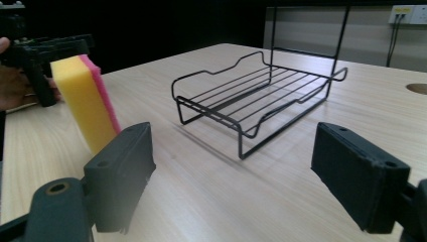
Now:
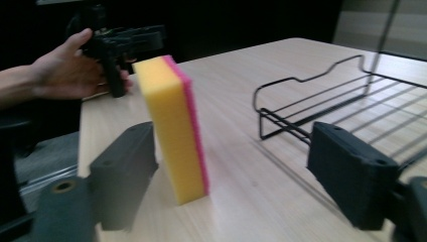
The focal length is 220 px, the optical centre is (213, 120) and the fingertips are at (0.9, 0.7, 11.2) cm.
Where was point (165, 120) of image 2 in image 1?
[79, 102]
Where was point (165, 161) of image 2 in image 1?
[87, 141]
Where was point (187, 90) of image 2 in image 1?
[96, 76]
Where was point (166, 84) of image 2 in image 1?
[75, 72]
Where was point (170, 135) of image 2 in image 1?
[87, 116]
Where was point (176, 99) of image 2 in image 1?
[86, 84]
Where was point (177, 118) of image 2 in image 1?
[90, 100]
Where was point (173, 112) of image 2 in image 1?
[86, 95]
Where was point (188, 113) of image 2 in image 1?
[100, 96]
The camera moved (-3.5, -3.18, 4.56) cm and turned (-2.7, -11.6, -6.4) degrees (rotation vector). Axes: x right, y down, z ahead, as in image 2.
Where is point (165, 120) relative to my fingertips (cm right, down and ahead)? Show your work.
Match in image 1: (79, 102)
Lens distortion: small
Corrected for the turn = (79, 102) rotated by (2.7, 11.6, 6.4) degrees = (136, 82)
Disparity in y = 82 − 120 = -38 px
Pixels from centre = 82 − 120 = -38 px
Depth = (focal length × move down − pixels from centre × move ahead) / disparity = (220 × (-3.18) − (-38) × 4.56) / (-38) = (-699.6 − (-173.28)) / (-38) = -526.32 / (-38) = 13.9 cm
Right of the camera = (x − centre x) × depth / focal length = (165 − 213) × 13.9 / 220 = -3.0 cm
Down from the camera = (y − centre y) × depth / focal length = (120 − 120) × 13.9 / 220 = 0.0 cm
Offset = (right, down, depth) − fingertips = (-3.0, 0.0, 13.9) − (0.9, 0.7, 11.2) = (-3.9, -0.7, 2.7) cm
Is that point where the fingertips would close? no
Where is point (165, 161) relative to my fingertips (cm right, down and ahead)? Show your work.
Match in image 1: (87, 141)
Lens distortion: small
Corrected for the turn = (87, 141) rotated by (2.7, 11.6, 6.4) degrees = (140, 119)
Disparity in y = 119 − 161 = -42 px
Pixels from centre = 119 − 120 = -1 px
Depth = (focal length × move down − pixels from centre × move ahead) / disparity = (220 × (-3.18) − (-1) × 4.56) / (-42) = (-699.6 − (-4.56)) / (-42) = -695.04 / (-42) = 16.5 cm
Right of the camera = (x − centre x) × depth / focal length = (165 − 213) × 16.5 / 220 = -3.6 cm
Down from the camera = (y − centre y) × depth / focal length = (161 − 120) × 16.5 / 220 = 3.1 cm
Offset = (right, down, depth) − fingertips = (-3.6, 3.1, 16.5) − (0.9, 0.7, 11.2) = (-4.5, 2.4, 5.3) cm
Is that point where the fingertips would close? no
